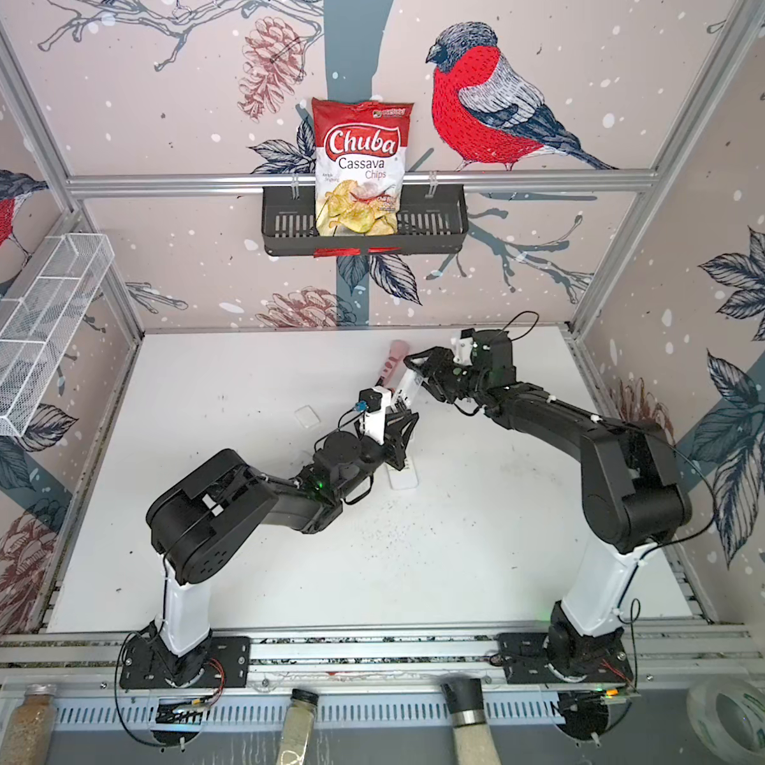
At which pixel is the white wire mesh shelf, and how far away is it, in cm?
(67, 272), 91.3 cm
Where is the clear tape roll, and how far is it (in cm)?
(744, 723), 70.2 cm
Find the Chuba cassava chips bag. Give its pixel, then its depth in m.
(361, 146), 0.839 m
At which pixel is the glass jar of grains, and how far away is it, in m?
(31, 728), 0.658 m
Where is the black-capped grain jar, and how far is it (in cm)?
(473, 744), 65.2 cm
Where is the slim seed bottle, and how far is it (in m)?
(298, 725), 0.664 m
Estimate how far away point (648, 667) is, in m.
0.743
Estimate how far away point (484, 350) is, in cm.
77.8
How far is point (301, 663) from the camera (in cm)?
76.0
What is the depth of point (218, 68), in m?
0.818
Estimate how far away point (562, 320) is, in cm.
128.1
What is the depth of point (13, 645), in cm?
77.8
